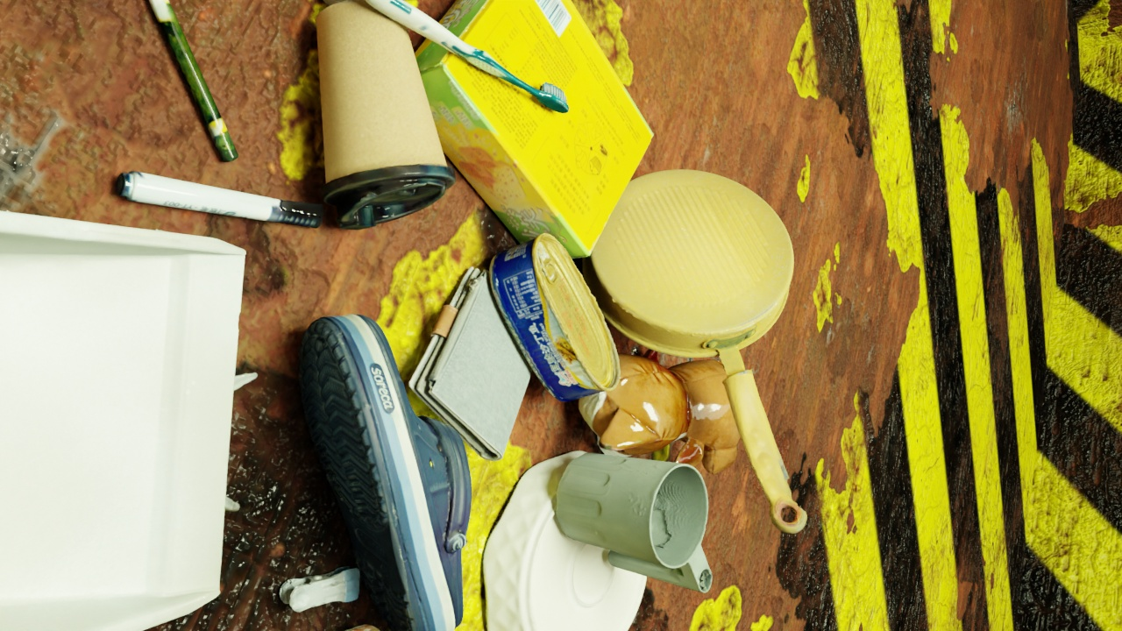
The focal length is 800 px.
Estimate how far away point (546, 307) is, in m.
0.66
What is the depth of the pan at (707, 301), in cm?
73.2
